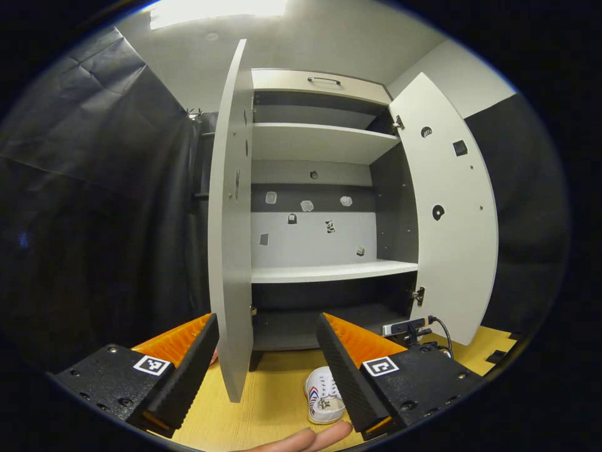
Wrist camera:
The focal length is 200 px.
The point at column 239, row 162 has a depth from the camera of 27.5 cm.
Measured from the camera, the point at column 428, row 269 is 44.4 cm away.
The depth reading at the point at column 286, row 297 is 66.9 cm.
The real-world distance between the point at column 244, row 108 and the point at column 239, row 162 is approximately 15.3 cm.
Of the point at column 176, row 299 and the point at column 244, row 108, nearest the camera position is the point at column 244, row 108.
